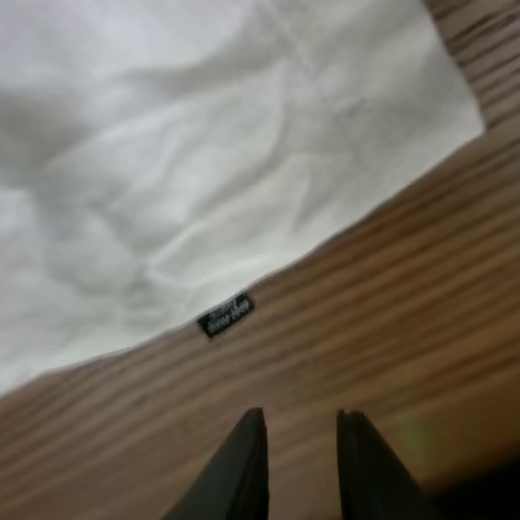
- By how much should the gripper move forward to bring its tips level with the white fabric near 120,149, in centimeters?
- 3.5 cm.
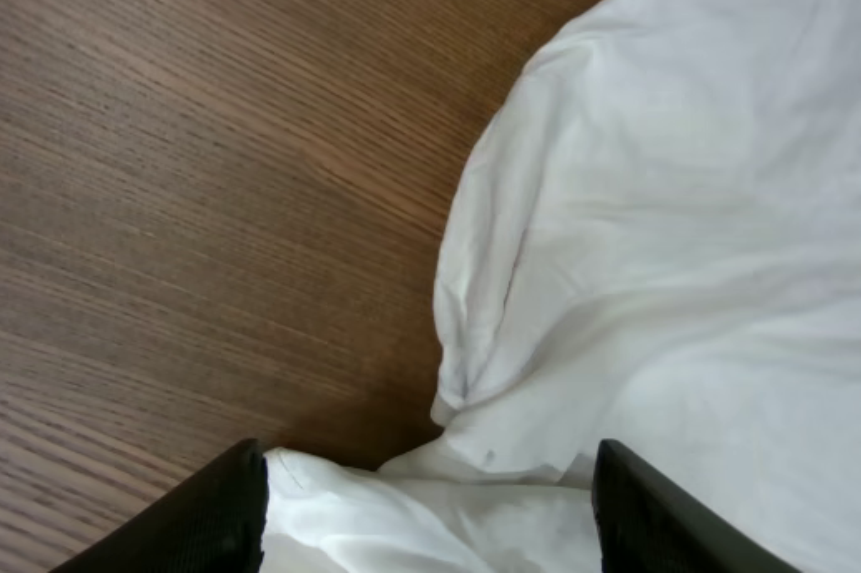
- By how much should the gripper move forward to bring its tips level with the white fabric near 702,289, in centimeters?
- 14.3 cm.
